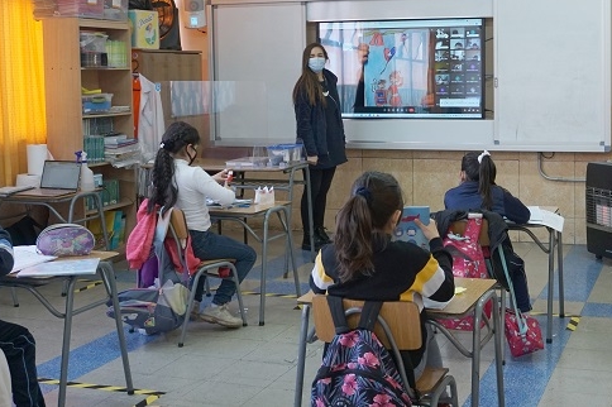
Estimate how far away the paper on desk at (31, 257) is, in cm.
359.8
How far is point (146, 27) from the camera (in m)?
6.887
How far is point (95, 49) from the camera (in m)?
6.391
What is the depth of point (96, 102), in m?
6.443
